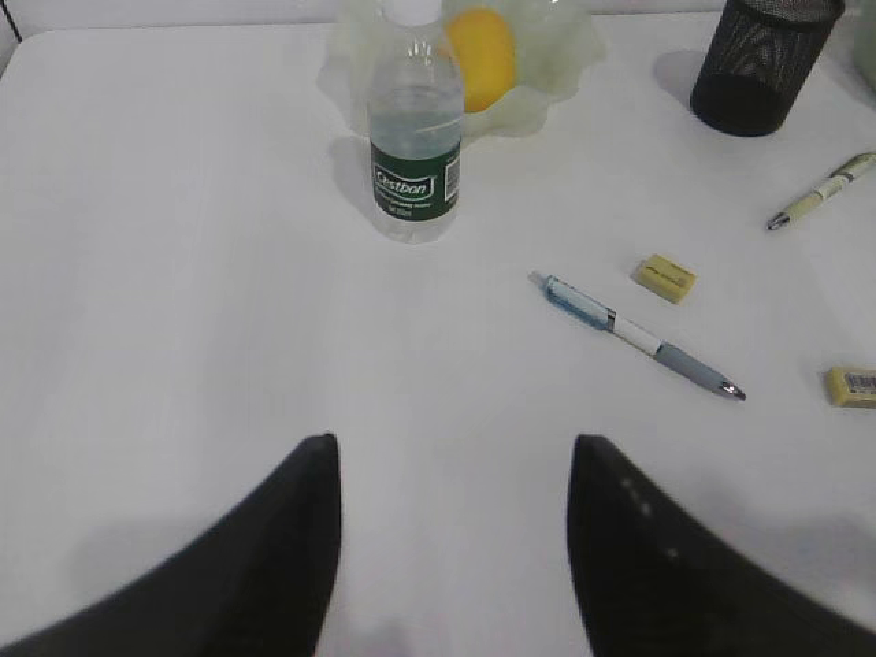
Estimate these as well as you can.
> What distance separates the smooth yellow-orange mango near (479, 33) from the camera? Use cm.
53.4
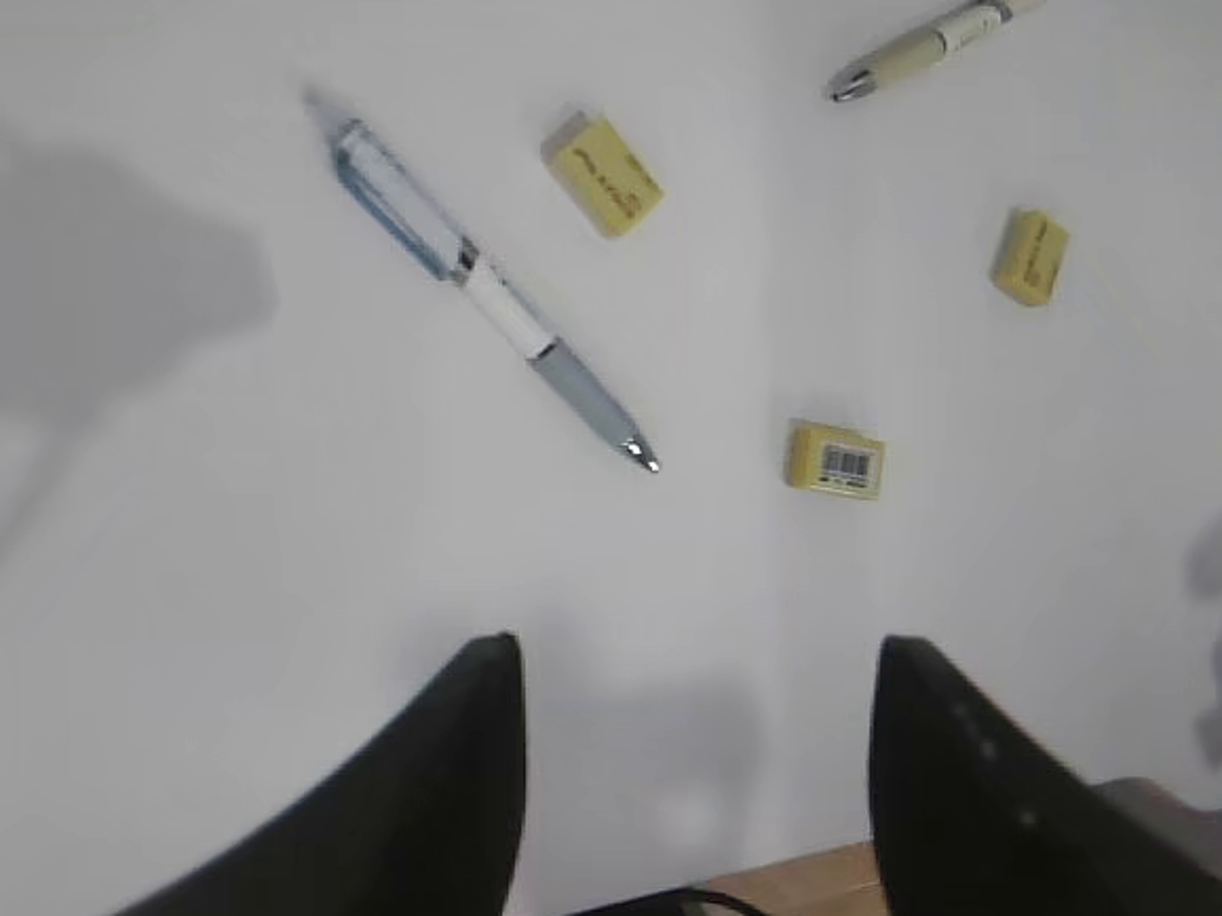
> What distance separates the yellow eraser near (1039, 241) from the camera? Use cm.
40.5
